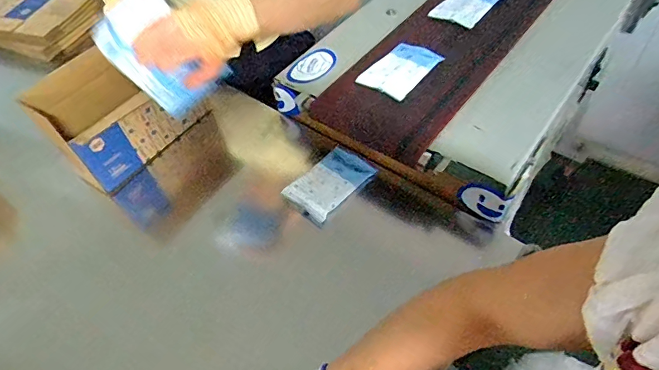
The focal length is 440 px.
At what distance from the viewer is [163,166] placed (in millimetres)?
802

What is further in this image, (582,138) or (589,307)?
(582,138)

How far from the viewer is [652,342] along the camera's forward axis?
0.790 ft

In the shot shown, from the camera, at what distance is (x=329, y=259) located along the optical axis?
98.0 centimetres

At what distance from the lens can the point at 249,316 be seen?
1.038 metres

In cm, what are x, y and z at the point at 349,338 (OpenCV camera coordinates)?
(4.8, 36.0, 102.9)

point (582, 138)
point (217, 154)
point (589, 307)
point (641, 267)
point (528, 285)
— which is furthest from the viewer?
point (582, 138)

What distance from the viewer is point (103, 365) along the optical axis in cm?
101.0

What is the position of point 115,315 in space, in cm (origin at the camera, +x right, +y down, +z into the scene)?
(-49.0, 29.8, 100.3)

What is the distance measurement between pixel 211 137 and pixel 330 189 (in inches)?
12.12

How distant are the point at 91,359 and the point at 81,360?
0.070ft

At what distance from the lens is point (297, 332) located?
3.428 feet

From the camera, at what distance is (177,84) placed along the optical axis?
554mm

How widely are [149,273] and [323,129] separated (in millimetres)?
559

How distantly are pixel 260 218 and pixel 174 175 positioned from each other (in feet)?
0.729

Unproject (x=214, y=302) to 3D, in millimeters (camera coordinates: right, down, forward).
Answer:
(-269, 275, 1030)

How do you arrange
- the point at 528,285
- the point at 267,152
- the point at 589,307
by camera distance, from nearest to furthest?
the point at 589,307 < the point at 528,285 < the point at 267,152

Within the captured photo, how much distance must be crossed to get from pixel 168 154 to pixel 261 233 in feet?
0.948

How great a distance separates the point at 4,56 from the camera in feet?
3.392

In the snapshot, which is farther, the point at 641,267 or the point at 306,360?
the point at 306,360

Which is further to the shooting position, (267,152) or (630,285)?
(267,152)

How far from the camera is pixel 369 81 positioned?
72.9cm

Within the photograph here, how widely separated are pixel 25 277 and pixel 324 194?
716mm
